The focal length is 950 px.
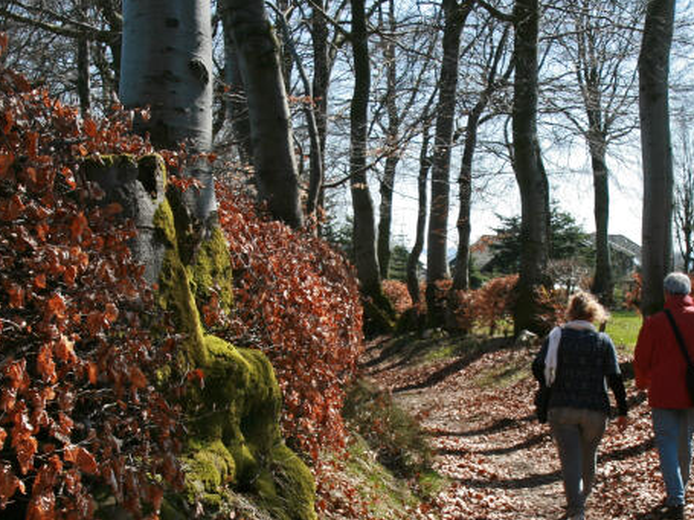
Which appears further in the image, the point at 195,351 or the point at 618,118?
the point at 618,118

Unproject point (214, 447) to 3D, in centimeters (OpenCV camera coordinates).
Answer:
(-71, 102, 514)

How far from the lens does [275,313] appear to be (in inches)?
270

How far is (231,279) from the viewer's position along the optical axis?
6.56m

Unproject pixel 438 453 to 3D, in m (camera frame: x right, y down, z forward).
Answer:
(1.10, 2.33, 11.20)

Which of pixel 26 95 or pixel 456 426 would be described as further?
pixel 456 426

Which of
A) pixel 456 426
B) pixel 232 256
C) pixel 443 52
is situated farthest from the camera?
pixel 443 52

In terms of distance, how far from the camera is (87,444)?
138 inches

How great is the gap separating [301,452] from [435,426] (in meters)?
7.22

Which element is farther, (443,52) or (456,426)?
(443,52)

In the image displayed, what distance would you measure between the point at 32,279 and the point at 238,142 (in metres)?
12.6

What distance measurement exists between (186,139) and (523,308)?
14.4 meters

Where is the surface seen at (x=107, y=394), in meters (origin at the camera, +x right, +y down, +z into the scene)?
(-0.94, 0.54, 3.81)

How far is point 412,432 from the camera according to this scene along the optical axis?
32.4 feet

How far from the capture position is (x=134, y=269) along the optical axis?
147 inches

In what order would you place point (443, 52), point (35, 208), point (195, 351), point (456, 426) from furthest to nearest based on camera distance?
point (443, 52) > point (456, 426) > point (195, 351) > point (35, 208)

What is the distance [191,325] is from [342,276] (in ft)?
23.5

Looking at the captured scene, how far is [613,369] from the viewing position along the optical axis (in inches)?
312

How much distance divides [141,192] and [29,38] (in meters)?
11.1

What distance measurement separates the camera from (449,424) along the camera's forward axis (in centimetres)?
1399

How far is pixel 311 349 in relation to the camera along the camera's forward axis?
7.21 metres

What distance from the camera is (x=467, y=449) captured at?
39.3 ft

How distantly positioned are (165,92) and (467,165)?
19.2 meters
